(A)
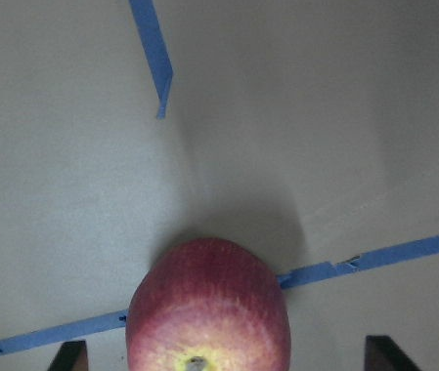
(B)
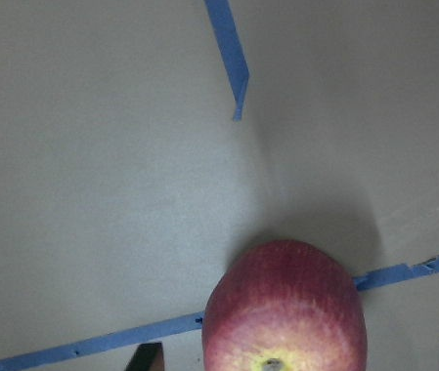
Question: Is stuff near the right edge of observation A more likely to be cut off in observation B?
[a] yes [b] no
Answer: [a]

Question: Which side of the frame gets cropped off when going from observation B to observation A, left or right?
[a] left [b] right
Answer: [a]

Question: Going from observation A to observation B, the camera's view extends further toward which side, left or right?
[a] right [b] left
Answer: [b]

